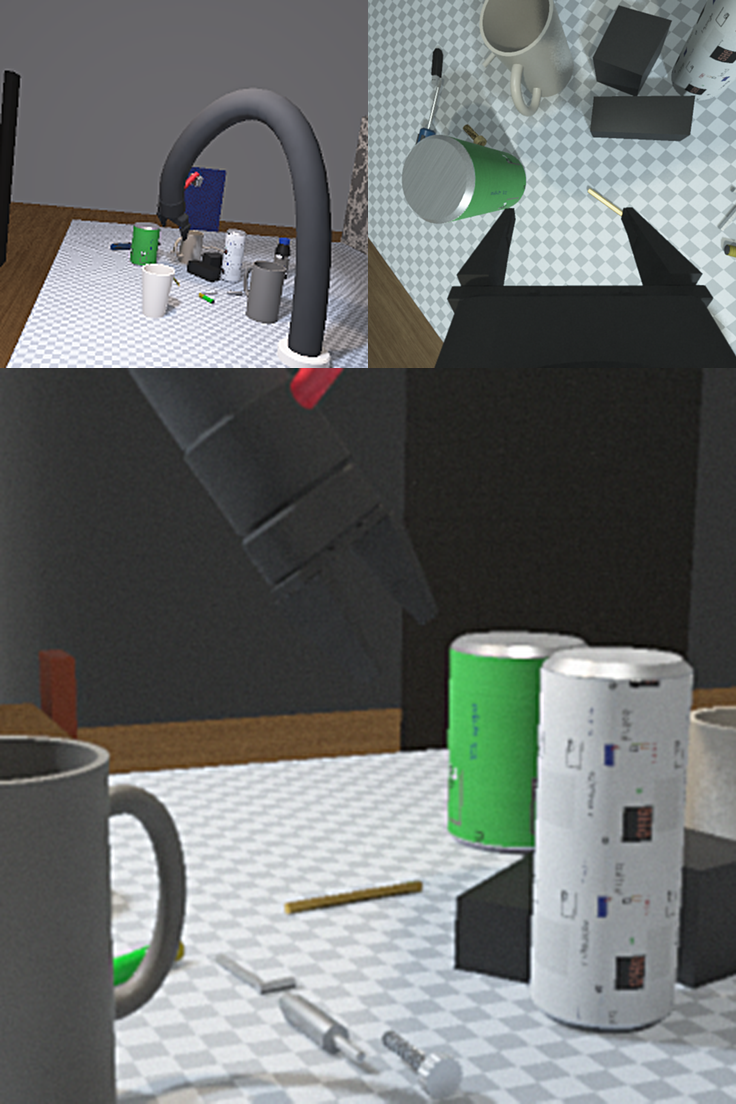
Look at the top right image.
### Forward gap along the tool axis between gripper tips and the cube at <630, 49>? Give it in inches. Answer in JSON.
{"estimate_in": 4.7}

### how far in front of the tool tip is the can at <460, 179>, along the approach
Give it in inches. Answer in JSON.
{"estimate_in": 1.5}

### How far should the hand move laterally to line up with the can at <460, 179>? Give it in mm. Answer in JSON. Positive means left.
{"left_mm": 81}

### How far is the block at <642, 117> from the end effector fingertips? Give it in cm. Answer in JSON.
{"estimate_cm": 13.0}

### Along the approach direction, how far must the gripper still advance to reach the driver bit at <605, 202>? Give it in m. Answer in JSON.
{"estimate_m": 0.085}

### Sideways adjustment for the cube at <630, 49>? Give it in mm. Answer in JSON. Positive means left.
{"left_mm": -58}

